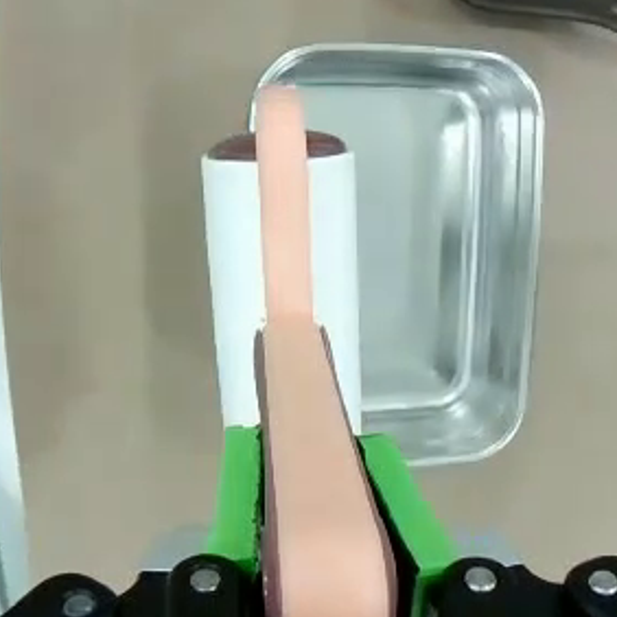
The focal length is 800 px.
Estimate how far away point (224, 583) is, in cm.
10.3
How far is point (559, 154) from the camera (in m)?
0.397
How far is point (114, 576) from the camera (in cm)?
39.8
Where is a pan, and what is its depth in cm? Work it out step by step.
Pixel: (451, 252)
Opposite edges: (387, 44), (507, 440)
Apparent size = sqrt((507 - 387)^2 + (440 - 44)^2) = 414 px
Physical size ≈ 18.5 cm
Distance = focal length * physical size / apparent size = 800 * 18.5 / 414 = 35.7 cm
